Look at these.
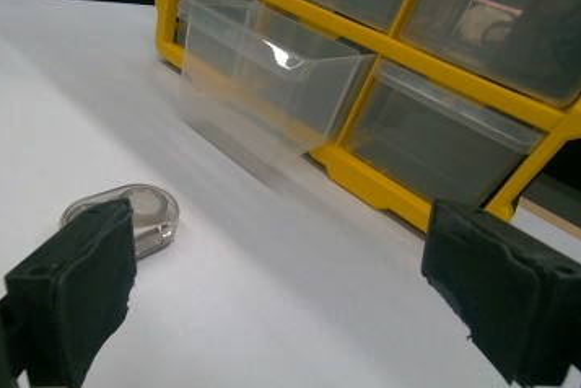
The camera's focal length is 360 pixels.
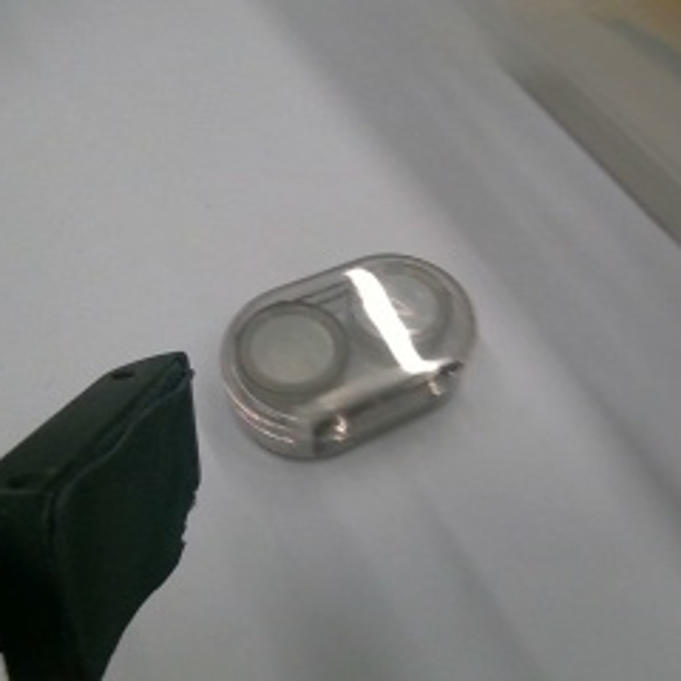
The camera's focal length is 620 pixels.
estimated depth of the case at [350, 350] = 14.8cm
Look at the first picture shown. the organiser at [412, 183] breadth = 7.3cm
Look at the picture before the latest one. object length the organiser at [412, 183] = 10.8cm
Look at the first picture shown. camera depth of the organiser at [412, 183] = 27.9cm
